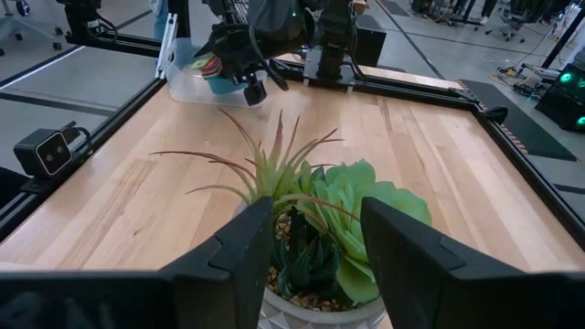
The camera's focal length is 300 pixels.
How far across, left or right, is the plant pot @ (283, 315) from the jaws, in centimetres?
Left by 1.5cm.
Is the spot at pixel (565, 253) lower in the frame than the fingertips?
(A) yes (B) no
A
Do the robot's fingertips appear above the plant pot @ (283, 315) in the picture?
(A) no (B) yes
B
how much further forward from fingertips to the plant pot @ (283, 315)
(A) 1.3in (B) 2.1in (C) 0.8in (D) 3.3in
A
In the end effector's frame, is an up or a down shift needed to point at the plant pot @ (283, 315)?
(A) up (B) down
B
